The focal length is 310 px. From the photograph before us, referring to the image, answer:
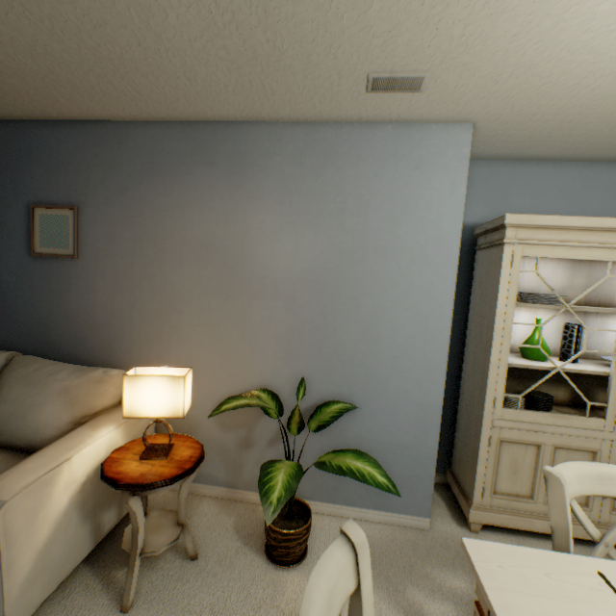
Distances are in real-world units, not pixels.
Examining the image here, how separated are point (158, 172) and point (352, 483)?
2.40m

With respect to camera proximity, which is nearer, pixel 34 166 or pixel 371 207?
pixel 371 207

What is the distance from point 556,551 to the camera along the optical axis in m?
0.94

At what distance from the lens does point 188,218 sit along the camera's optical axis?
2014mm

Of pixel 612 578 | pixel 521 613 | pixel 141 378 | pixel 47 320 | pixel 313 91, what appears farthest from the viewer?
pixel 47 320

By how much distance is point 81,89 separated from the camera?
5.51ft

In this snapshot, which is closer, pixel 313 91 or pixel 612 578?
pixel 612 578

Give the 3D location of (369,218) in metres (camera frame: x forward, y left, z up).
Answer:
(1.87, -0.37, 0.55)

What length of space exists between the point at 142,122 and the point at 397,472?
2.80m

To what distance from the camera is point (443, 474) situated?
2.47 m

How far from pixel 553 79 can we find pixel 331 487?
8.16 ft

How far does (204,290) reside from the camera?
6.69ft

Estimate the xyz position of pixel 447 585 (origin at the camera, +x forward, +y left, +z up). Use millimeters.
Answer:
(1621, -732, -1462)

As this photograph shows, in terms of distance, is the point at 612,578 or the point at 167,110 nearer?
the point at 612,578

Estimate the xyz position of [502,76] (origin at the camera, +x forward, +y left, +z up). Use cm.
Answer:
(136, -86, 103)

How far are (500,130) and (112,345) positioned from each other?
2848 millimetres

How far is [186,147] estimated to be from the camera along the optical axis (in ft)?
6.48

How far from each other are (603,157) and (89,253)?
3.56m

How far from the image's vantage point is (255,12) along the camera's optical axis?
1.12 metres

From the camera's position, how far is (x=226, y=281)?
2.02 m

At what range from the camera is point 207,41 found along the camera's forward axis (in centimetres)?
128

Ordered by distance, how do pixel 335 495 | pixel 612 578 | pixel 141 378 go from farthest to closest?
pixel 335 495
pixel 141 378
pixel 612 578

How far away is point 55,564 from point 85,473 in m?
0.36
